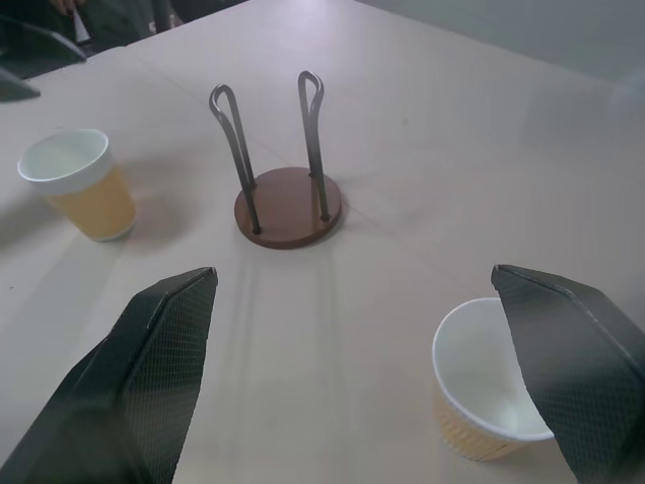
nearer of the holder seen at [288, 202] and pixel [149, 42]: the holder seen at [288, 202]
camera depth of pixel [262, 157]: 17.6 inches
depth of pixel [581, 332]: 2.8 inches
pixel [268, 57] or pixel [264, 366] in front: pixel [264, 366]
